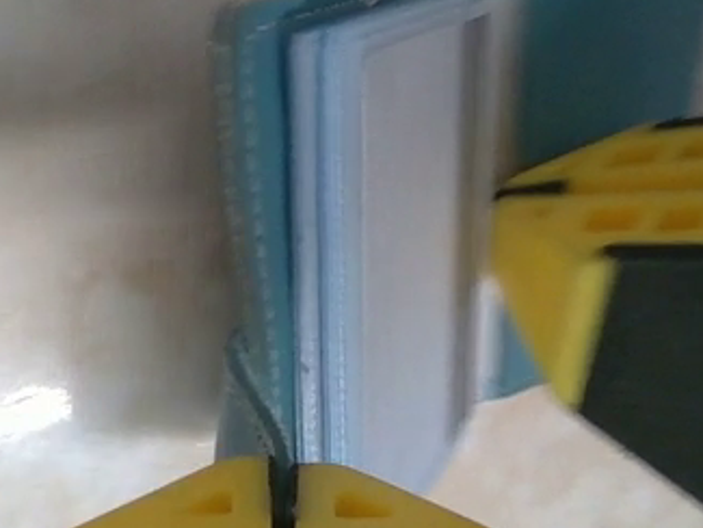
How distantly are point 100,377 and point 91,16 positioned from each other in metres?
0.063

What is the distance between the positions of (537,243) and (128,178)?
7.5cm

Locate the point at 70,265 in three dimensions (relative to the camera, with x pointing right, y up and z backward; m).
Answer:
(-0.047, 0.000, -0.138)

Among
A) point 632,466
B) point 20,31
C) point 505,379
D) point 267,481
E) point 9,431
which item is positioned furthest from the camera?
point 632,466

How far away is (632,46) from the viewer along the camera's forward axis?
0.635ft

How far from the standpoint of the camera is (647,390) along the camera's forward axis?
0.504ft

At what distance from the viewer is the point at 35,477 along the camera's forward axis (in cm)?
14.8

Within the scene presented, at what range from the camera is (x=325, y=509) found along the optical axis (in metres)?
0.080

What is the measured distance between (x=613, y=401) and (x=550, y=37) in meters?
0.074

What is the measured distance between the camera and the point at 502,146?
17.9cm

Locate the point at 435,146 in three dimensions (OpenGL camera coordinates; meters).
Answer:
(0.016, 0.022, -0.161)

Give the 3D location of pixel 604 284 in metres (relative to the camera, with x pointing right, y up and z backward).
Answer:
(0.042, -0.003, -0.147)

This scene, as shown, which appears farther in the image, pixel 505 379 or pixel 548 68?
pixel 505 379

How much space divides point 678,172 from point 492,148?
1.38 inches

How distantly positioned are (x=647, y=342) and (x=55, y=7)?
0.362ft

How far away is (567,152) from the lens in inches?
7.56

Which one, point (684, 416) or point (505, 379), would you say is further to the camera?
point (505, 379)

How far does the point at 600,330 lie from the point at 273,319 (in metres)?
0.057

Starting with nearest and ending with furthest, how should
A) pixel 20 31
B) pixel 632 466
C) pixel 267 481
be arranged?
pixel 267 481, pixel 20 31, pixel 632 466

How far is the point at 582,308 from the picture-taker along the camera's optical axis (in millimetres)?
152

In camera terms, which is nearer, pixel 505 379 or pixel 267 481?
pixel 267 481

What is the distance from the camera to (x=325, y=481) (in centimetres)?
8.6

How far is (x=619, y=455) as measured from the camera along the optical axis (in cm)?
26.1
